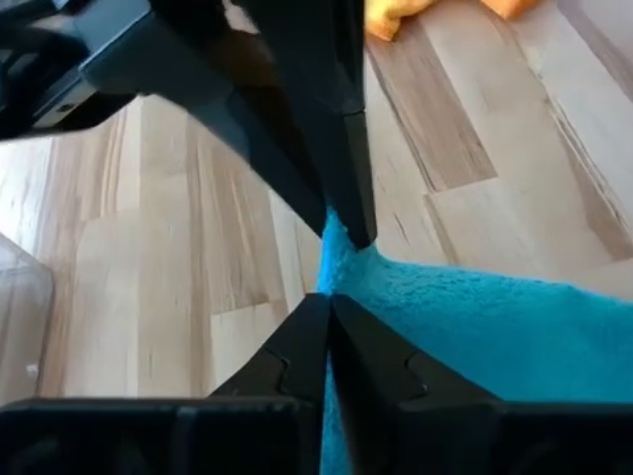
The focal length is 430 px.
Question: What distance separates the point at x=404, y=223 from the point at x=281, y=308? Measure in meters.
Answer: I get 0.083 m.

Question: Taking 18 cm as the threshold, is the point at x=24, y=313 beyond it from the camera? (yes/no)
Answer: Yes

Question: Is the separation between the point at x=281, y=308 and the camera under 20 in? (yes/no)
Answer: Yes

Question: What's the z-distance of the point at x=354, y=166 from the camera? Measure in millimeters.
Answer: It's about 124 mm away.

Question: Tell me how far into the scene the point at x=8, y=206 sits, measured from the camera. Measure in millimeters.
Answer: Roughly 302 mm from the viewpoint.

